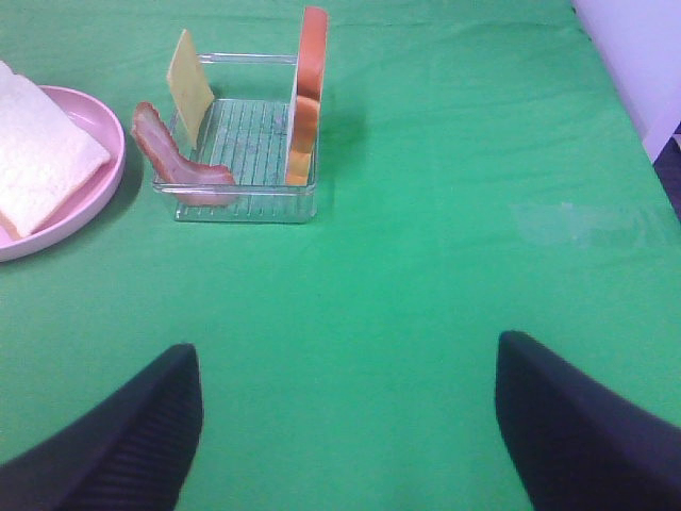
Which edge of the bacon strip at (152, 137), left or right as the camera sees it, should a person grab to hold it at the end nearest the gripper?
right
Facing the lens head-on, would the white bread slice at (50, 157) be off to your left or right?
right
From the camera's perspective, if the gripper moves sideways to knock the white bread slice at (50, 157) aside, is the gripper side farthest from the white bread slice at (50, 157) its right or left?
right
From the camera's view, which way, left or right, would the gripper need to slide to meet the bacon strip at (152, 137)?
left
